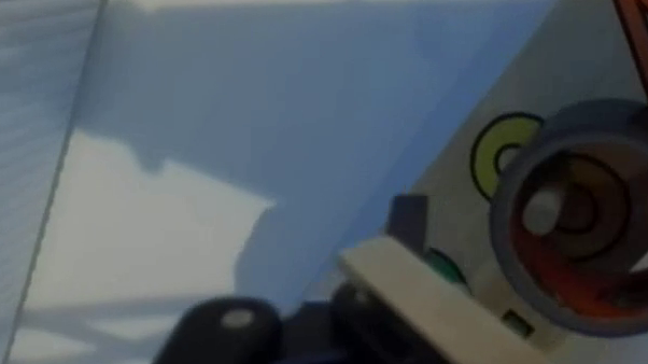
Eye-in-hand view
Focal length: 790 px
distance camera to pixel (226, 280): 24 cm.
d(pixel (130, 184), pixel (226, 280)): 4 cm.
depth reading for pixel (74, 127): 25 cm.
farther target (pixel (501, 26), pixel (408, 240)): Pixel (501, 26).
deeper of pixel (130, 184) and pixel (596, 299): Pixel (130, 184).
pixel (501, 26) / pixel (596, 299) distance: 7 cm.
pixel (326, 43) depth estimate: 21 cm.
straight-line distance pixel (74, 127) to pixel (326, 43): 9 cm.
